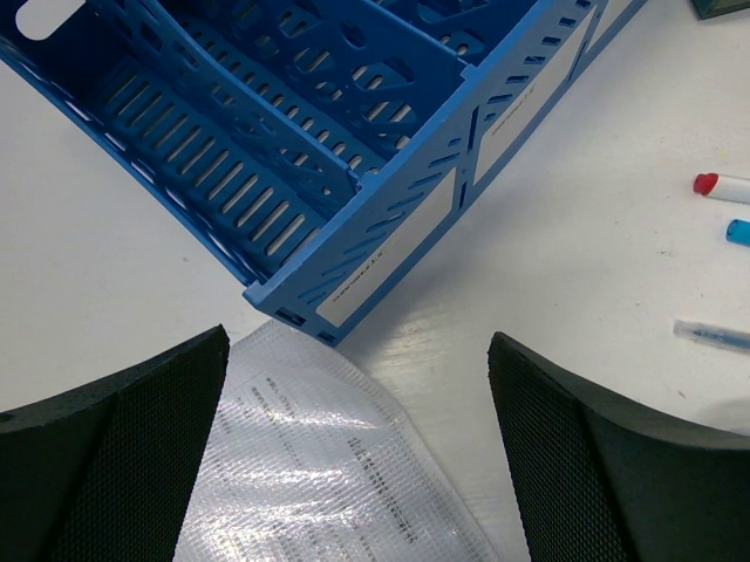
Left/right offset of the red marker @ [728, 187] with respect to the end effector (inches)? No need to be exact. 8 inches to the right
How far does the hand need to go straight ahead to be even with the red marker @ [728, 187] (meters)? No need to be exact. 0.12 meters
